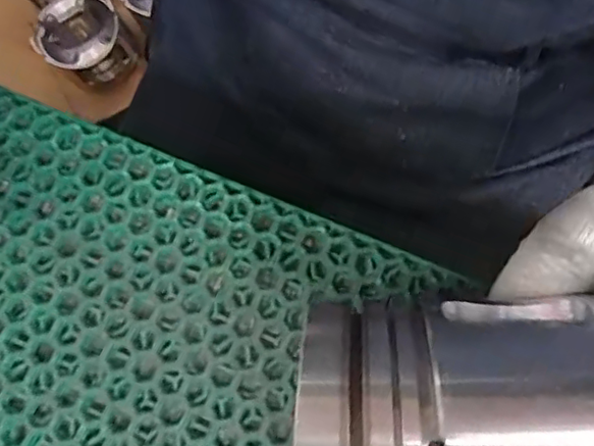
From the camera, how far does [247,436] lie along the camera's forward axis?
0.800 feet

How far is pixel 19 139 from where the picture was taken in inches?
11.01

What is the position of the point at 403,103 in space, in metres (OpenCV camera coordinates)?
(0.061, -0.067, 0.335)

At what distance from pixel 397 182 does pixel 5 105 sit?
23.3 centimetres

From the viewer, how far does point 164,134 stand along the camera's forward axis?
48.4 centimetres

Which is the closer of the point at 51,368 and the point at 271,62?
the point at 51,368

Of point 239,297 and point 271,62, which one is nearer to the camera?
point 239,297

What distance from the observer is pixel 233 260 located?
0.259 metres

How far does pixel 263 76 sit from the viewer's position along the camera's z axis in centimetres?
38.9

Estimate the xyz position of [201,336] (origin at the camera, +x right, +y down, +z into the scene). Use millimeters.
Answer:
(-38, 46, 255)

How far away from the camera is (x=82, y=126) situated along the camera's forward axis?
0.910ft

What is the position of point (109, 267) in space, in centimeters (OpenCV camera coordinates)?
(-7.8, 1.8, 26.4)

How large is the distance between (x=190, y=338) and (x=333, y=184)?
196 millimetres

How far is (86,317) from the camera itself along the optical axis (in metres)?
0.261

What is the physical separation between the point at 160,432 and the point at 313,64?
0.691ft

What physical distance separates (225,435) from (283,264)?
0.230 feet

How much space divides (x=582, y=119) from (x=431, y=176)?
9.8cm

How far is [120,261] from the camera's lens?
26.5 cm

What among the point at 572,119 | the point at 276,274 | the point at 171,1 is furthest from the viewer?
the point at 171,1

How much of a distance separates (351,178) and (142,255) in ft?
0.605

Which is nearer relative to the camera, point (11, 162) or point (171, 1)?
point (11, 162)

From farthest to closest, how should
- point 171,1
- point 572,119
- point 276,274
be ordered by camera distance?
point 171,1
point 572,119
point 276,274

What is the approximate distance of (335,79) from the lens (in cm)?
34.7
